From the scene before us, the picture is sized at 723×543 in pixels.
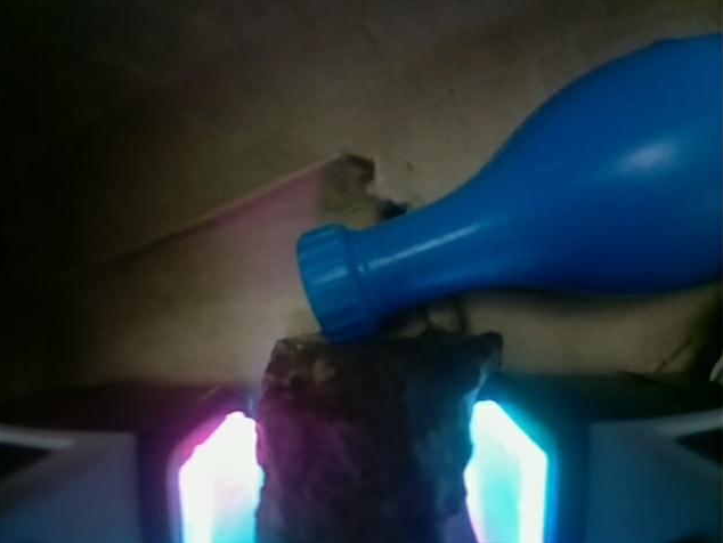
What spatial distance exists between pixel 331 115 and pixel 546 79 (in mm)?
38

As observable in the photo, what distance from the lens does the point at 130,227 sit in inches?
2.59

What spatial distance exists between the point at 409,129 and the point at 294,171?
21 mm

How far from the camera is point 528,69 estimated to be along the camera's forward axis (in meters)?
0.06

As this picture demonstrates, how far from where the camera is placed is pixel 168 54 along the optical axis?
6.6cm

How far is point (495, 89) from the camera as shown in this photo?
0.211ft

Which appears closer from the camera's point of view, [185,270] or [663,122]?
[663,122]

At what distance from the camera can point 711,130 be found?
42mm

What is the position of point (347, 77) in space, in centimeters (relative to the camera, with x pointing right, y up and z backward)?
(-0.2, 3.4, -6.6)

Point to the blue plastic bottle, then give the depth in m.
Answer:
(567, 215), 0.048 m

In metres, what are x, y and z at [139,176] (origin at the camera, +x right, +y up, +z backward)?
(-0.041, 0.018, -0.066)

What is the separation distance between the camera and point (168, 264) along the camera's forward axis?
0.07m

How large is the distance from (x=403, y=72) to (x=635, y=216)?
4.3 centimetres

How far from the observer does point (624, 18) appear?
0.06 meters

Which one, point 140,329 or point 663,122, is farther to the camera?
point 140,329

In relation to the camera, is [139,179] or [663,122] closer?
[663,122]

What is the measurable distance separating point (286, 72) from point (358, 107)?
0.01m

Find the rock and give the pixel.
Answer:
(368,442)

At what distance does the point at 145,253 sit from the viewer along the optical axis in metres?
0.07
